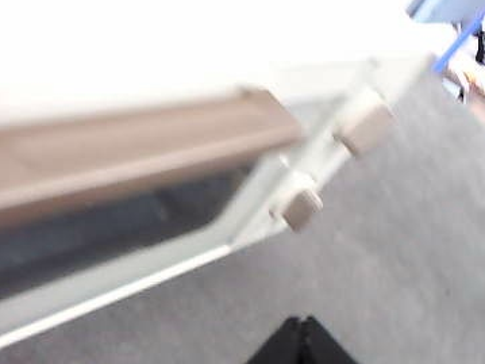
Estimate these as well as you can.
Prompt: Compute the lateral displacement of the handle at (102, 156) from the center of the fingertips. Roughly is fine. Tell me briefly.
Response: 6 cm to the left or so.

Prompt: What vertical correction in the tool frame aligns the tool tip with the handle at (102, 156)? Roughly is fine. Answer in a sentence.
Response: Offset is 2 cm up.

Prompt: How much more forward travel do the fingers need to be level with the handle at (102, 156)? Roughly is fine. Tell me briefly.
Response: 8 cm or so.

